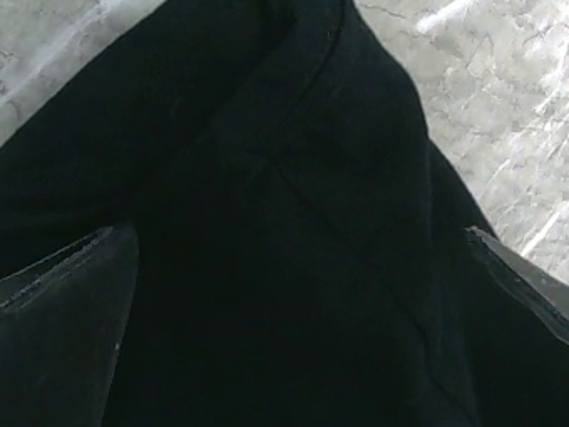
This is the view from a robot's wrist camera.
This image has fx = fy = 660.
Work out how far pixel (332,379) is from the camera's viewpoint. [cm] 18.7
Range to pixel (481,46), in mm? 175
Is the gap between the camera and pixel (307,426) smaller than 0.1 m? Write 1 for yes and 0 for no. 0
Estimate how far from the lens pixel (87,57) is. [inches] 5.6
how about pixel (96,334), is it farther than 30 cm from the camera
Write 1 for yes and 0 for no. 0
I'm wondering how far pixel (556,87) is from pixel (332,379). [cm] 10.7
